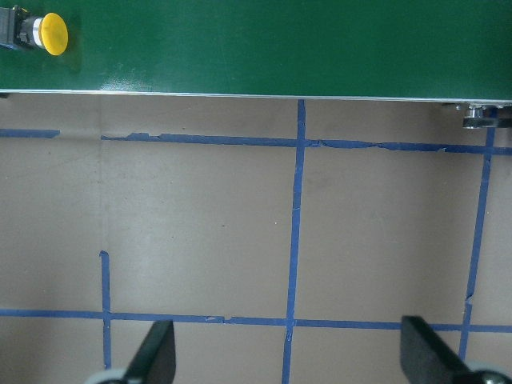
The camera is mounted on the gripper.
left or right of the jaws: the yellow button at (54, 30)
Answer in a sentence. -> From the hand's current position, the yellow button at (54, 30) is to the left.
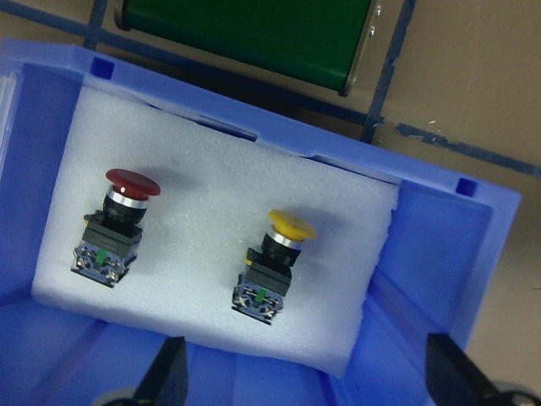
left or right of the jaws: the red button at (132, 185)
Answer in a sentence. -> From the hand's current position, the red button at (132, 185) is to the left.
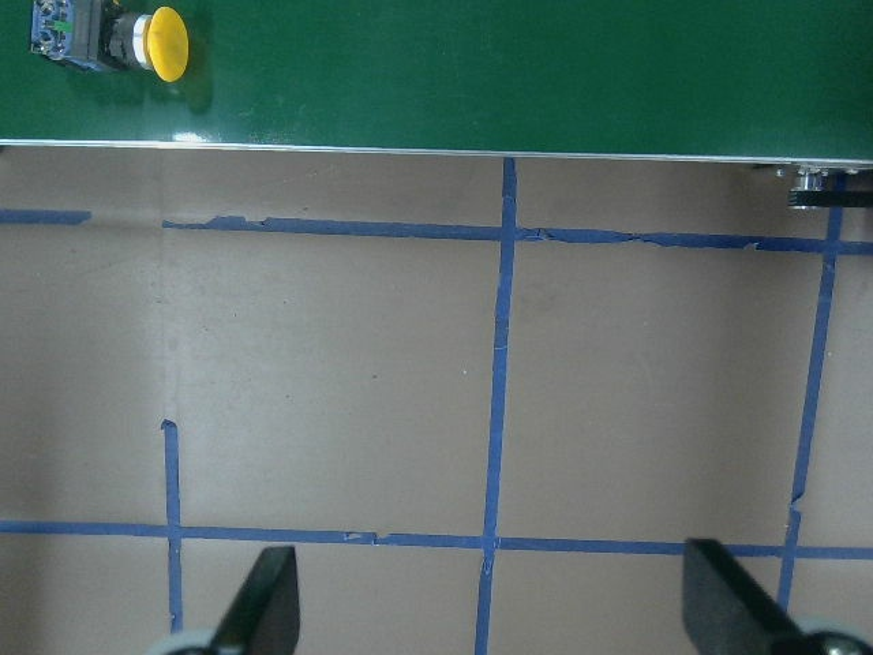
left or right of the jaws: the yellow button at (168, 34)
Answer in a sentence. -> From the hand's current position, the yellow button at (168, 34) is to the left.
